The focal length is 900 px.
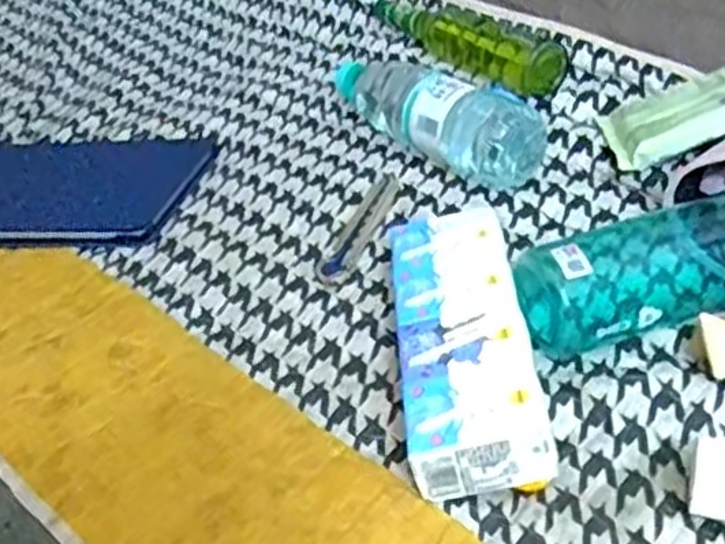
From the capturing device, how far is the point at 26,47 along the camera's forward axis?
1088 millimetres

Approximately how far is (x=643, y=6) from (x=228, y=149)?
14.96 inches

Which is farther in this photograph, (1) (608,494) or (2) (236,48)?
(2) (236,48)

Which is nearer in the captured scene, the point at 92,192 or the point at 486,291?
the point at 486,291

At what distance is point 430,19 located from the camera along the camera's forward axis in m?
0.862

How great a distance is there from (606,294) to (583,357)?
59mm

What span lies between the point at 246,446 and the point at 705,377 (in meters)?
0.269

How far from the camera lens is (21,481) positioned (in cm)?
49.9

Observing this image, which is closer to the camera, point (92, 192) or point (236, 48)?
point (92, 192)

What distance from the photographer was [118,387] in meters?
0.550

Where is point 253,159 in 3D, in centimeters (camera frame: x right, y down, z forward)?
(-9.5, -9.8, 78.0)

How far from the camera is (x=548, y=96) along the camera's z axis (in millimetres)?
755

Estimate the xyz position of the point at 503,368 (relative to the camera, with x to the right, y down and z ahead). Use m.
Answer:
(0.076, 0.052, 0.484)

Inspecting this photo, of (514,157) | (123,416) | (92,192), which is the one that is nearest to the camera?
(123,416)

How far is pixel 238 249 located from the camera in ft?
2.176

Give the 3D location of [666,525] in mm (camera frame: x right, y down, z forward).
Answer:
(155, 129, 458)

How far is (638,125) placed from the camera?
0.672 meters

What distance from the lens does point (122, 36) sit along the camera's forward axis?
1.085 meters

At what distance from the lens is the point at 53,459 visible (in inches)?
20.04

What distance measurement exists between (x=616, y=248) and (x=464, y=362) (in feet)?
0.575

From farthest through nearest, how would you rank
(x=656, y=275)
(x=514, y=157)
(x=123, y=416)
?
(x=514, y=157) → (x=656, y=275) → (x=123, y=416)

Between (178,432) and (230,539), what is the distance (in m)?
0.082

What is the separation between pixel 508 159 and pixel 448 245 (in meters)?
0.129
